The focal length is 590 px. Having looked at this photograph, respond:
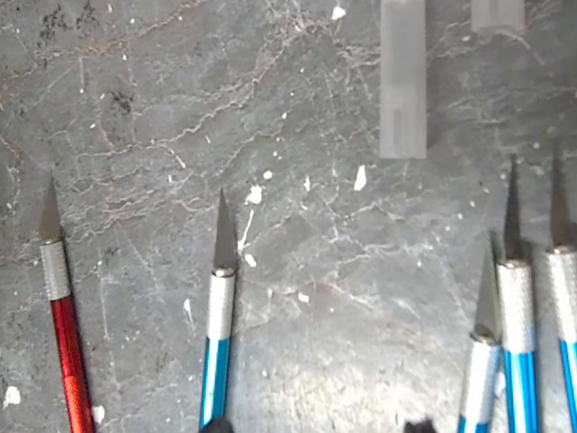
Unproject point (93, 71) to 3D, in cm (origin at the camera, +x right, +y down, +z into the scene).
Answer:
(-7.2, -5.1, 21.9)

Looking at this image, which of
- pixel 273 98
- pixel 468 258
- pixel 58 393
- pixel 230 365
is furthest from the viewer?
pixel 58 393

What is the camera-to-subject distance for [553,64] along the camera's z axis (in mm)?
139

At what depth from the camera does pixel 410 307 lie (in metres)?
0.17

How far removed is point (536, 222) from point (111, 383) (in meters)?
0.17

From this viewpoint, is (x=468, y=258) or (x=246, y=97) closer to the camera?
(x=468, y=258)

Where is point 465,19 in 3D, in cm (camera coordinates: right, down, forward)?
(4.6, -4.8, 14.7)

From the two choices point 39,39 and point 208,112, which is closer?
point 208,112

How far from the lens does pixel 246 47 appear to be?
0.601 feet

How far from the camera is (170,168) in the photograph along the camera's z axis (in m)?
0.21

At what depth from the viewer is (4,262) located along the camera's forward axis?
0.867ft

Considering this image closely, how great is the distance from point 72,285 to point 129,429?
0.178ft

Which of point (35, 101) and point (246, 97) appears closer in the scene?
point (246, 97)

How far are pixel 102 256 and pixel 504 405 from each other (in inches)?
5.83

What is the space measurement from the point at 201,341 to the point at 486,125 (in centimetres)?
11.9

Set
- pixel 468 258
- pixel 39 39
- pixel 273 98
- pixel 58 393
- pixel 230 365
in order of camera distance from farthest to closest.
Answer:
pixel 58 393 → pixel 39 39 → pixel 230 365 → pixel 273 98 → pixel 468 258

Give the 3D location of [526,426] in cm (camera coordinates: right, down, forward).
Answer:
(6.0, 4.8, 15.6)

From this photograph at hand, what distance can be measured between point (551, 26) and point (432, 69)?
0.105 feet

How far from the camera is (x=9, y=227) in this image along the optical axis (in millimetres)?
259

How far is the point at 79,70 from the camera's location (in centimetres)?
22.2

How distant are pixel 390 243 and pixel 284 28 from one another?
0.07 m

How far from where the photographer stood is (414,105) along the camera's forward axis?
0.15 metres

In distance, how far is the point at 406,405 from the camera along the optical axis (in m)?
0.18
